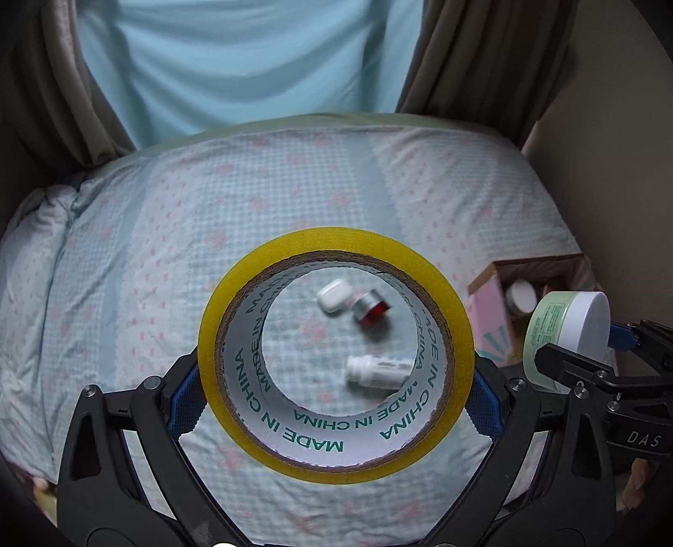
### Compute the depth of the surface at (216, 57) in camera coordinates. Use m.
0.602

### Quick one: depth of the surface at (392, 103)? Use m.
0.840

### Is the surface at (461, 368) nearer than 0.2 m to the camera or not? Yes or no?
Yes.

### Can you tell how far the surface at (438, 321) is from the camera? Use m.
0.082

